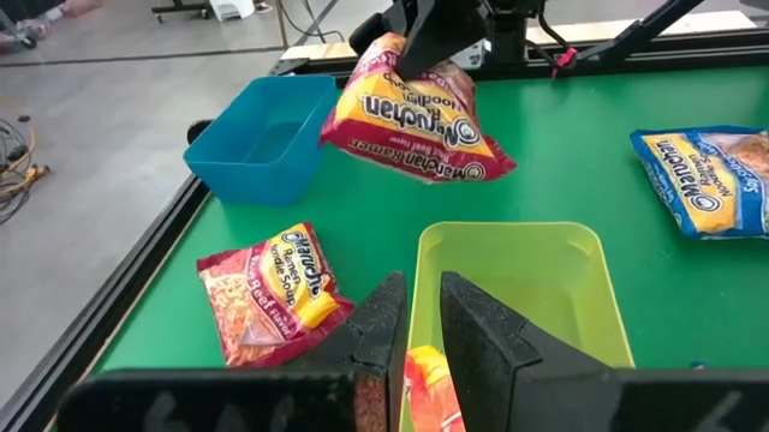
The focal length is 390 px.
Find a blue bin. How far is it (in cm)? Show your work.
Position in the image: (273, 139)
Opposite edges: (219, 197), (333, 79)
Size in pixels = sqrt((333 - 219)^2 + (197 - 79)^2) = 164 px
Real size ≈ 20.5 cm
Depth = focal length * real size / size in pixels = 390 * 20.5 / 164 = 48.8 cm
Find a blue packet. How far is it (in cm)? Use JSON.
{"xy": [705, 162], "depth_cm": 35.0}
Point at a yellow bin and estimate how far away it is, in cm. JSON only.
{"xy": [535, 263], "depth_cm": 31.0}
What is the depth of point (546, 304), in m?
0.310
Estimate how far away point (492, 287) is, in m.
0.327
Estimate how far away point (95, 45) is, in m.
3.633
